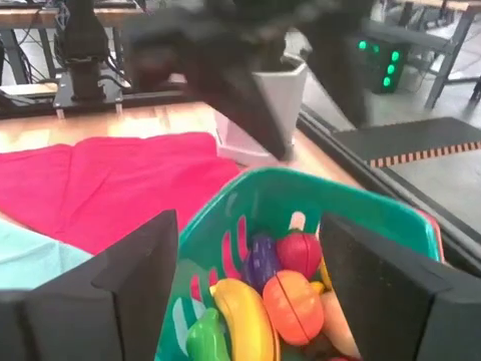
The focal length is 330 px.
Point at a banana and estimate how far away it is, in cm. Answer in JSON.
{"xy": [237, 300], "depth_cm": 26.1}
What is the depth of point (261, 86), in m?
0.188
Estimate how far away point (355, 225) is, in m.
0.096
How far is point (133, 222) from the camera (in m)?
0.375
